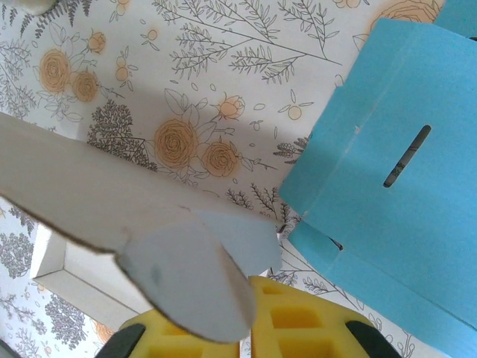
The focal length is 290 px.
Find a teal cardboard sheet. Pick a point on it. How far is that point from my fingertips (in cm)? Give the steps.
Where the fingertips would meet: pixel (244, 289), depth ≈ 9.3 cm
Teal cardboard sheet: pixel (406, 234), depth ≈ 16.5 cm
Ahead = object depth - fingertip depth = 16.5 - 9.3 = 7.2 cm
Right of the fingertips ≈ 9.4 cm
Down from the fingertips ≈ -0.4 cm
Straight-line distance = √(ahead² + right² + down²) = √(7.2² + 9.4² + (-0.4)²) = 11.8 cm
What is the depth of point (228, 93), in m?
0.215
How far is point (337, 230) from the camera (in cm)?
17.9
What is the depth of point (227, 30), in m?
0.210
